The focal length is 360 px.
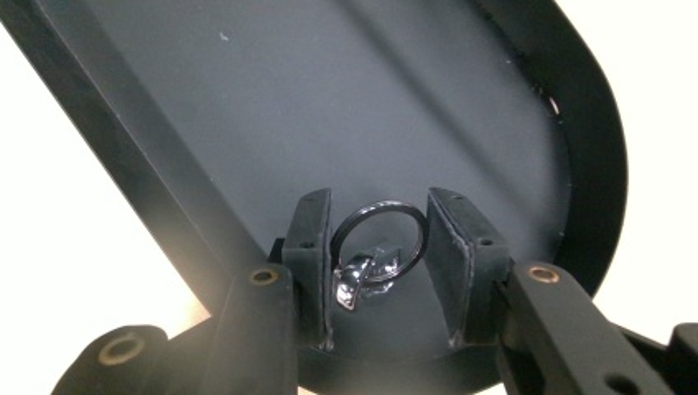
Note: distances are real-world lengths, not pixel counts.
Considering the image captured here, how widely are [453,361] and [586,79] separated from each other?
0.114 meters

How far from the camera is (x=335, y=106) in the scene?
0.149 meters

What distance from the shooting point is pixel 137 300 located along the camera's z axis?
0.475 feet

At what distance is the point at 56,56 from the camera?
5.72 inches

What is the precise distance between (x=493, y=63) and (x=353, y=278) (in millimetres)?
108

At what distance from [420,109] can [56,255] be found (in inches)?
6.38

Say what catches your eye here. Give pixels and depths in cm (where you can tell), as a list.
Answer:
- tray floor (330, 106): 14.9 cm
- shiny metal clasp (354, 275): 10.8 cm
- small black ring (379, 231)

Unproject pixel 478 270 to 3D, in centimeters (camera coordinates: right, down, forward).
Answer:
(2.8, 1.5, 7.6)

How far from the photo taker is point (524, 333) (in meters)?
0.063

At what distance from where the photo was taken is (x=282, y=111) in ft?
0.489

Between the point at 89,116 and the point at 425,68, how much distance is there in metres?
0.134

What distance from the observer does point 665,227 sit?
0.149 metres

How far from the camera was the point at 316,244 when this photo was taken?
77 millimetres

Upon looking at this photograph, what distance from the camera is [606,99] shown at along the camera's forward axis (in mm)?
119

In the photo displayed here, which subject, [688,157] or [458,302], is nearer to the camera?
[458,302]

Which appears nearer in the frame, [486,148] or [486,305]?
[486,305]

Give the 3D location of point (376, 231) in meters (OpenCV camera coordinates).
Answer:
(0.011, 0.013, 0.143)

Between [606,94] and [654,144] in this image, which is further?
[654,144]
